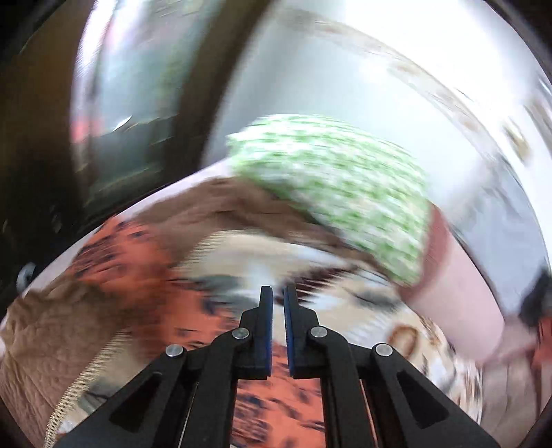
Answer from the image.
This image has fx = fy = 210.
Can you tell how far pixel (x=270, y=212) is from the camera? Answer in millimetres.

Pixel (x=270, y=212) lies at roughly 366 mm from the camera.

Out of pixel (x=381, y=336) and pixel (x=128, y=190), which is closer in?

Between pixel (x=381, y=336) and pixel (x=128, y=190), the lens is nearest to pixel (x=381, y=336).

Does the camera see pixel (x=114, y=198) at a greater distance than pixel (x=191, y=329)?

Yes

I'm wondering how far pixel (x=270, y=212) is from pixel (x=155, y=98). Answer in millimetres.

Measured in 3D, the distance from pixel (x=155, y=98) to pixel (x=270, y=212) is 536 mm.

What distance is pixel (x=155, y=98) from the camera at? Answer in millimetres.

In camera coordinates, pixel (x=155, y=98) has a depth of 468 mm.

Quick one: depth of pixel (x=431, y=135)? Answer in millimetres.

The range from the camera to pixel (x=431, y=135) is 525 mm.

